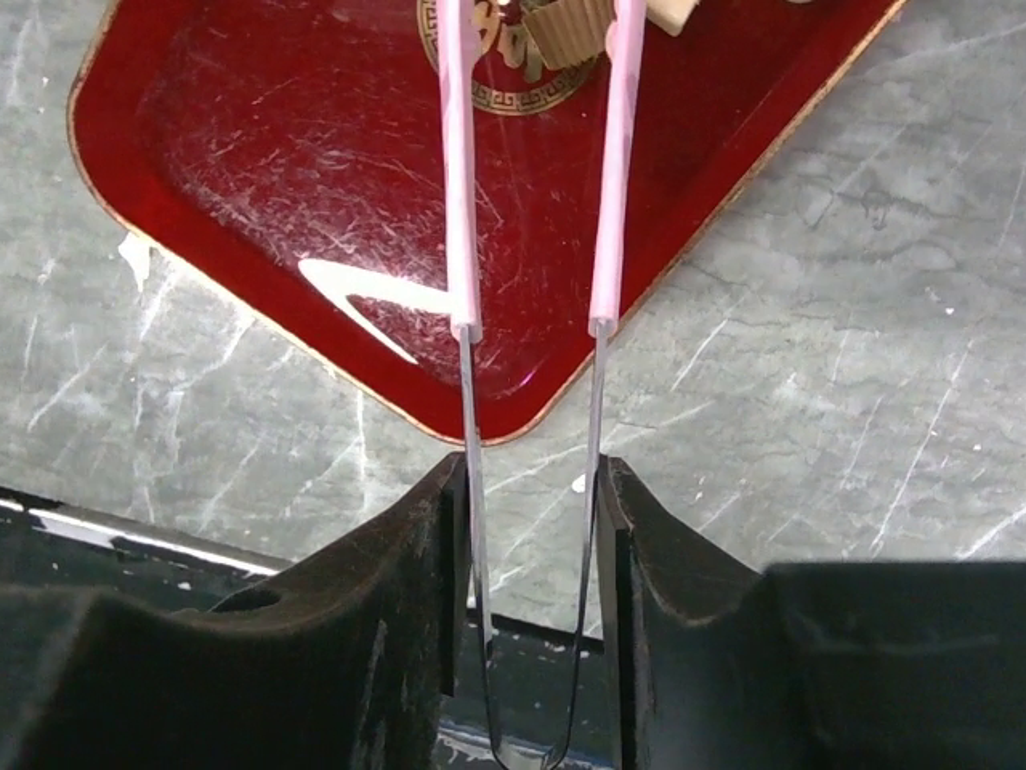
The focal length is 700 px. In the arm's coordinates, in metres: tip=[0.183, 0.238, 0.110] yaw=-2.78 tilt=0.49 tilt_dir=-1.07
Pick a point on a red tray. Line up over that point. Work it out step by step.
Red tray: pixel (255, 103)
Where the gripper would land: (569, 330)
Error right in the picture ≈ -0.097 m
Error up in the picture ≈ 0.073 m
Picture right, in the arm's axes = (cos(yaw), sin(yaw)) = (cos(-2.78), sin(-2.78)) = (-0.935, -0.354)
Picture up, in the arm's axes = (-sin(yaw), cos(yaw)) = (0.354, -0.935)
Move = error right · picture right + error up · picture up = -0.097 · (-0.935, -0.354) + 0.073 · (0.354, -0.935) = (0.117, -0.034) m
New position = tip + move = (0.183, 0.238) + (0.117, -0.034) = (0.300, 0.204) m
Length of the move = √(0.117² + (-0.034)²) = 0.122 m
Already lined up (within 0.02 m)? 0.122 ≥ 0.02, so no
